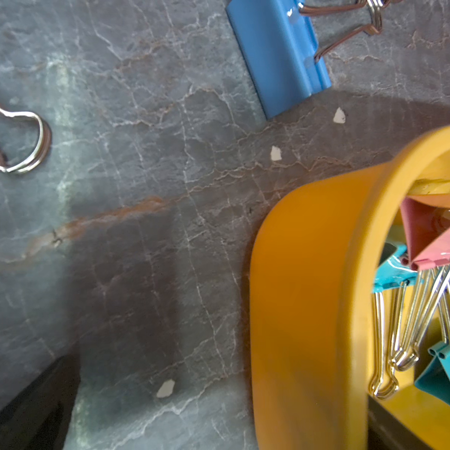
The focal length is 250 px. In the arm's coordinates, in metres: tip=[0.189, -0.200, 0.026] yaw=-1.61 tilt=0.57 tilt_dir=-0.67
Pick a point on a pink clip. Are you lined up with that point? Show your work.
Pink clip: at (449, 222)
Where the gripper would land: (176, 343)
Gap right in the picture ≈ 0.110 m
Gap up in the picture ≈ 0.049 m
Picture right, in the arm's axes = (cos(yaw), sin(yaw)) = (cos(-1.61), sin(-1.61)) = (-0.039, -0.999)
Picture up, in the arm's axes = (-sin(yaw), cos(yaw)) = (0.999, -0.039)
Move = gap right · picture right + gap up · picture up = 0.110 · (-0.039, -0.999) + 0.049 · (0.999, -0.039) = (0.045, -0.112) m
Goal = tip + move = (0.189, -0.200) + (0.045, -0.112) = (0.234, -0.312) m
Length of the move = √(0.045² + (-0.112)²) = 0.121 m
Lined up (within 0.02 m)? 0.121 ≥ 0.02, so no
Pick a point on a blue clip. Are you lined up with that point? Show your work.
Blue clip: at (274, 33)
Where the gripper would land: (176, 343)
Gap right in the picture ≈ 0.039 m
Gap up in the picture ≈ 0.126 m
Picture right, in the arm's axes = (cos(yaw), sin(yaw)) = (cos(-1.61), sin(-1.61)) = (-0.039, -0.999)
Picture up, in the arm's axes = (-sin(yaw), cos(yaw)) = (0.999, -0.039)
Move = gap right · picture right + gap up · picture up = 0.039 · (-0.039, -0.999) + 0.126 · (0.999, -0.039) = (0.124, -0.044) m
Goal = tip + move = (0.189, -0.200) + (0.124, -0.044) = (0.313, -0.244) m
Length of the move = √(0.124² + (-0.044)²) = 0.132 m
Lined up (within 0.02 m)? 0.132 ≥ 0.02, so no
